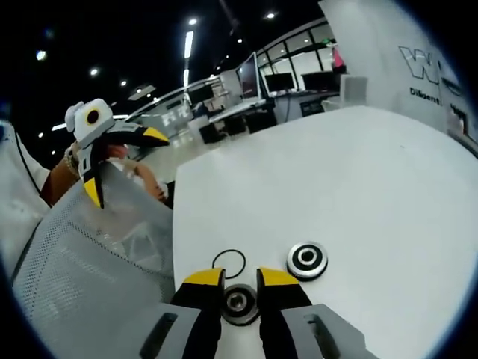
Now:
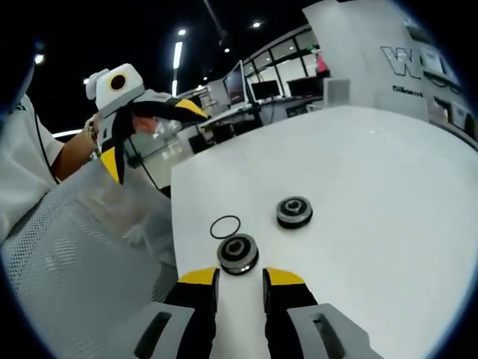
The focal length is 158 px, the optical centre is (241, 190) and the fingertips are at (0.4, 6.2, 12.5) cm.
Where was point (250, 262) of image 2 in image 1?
[252, 318]
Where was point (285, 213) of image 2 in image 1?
[297, 265]
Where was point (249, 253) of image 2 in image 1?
[251, 310]
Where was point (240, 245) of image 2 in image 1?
[243, 300]
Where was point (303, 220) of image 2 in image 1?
[317, 273]
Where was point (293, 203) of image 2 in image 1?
[307, 253]
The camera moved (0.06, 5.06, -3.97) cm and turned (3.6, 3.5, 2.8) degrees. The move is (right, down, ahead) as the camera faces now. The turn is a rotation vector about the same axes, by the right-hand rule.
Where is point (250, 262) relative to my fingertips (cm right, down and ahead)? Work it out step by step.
Same point in image 1: (252, 318)
Lens distortion: too large to triangulate
Depth by eye ≈ 13.7 cm
Right of the camera ≈ 0.9 cm
Down from the camera ≈ 6.7 cm
From the fingertips = (right, down, depth) − fingertips = (0.9, 6.7, 13.7) − (0.4, 6.2, 12.5) = (0.5, 0.5, 1.2) cm
Would the fingertips close on that exact spot? maybe
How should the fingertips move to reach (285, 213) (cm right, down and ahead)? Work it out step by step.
Same point in image 1: (297, 265)
Lens distortion: too large to triangulate
Depth by eye ≈ 17.0 cm
Right of the camera ≈ 5.0 cm
Down from the camera ≈ 2.6 cm
From the fingertips = (right, down, depth) − fingertips = (5.0, 2.6, 17.0) − (0.4, 6.2, 12.5) = (4.6, -3.6, 4.5) cm
Would the fingertips close on that exact spot? no
